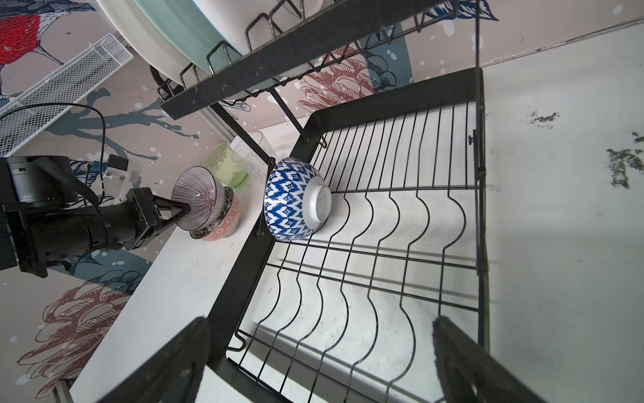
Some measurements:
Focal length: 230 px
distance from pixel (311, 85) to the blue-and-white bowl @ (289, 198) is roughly forty-one centimetres
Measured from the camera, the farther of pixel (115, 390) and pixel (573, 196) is pixel (573, 196).
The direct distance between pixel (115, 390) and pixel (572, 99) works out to forty-six centimetres.
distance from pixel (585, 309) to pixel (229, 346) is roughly thirty-seven centimetres
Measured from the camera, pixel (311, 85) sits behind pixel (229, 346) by twenty-eight centimetres.
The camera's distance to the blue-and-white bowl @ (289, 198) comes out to twenty-eight centimetres.
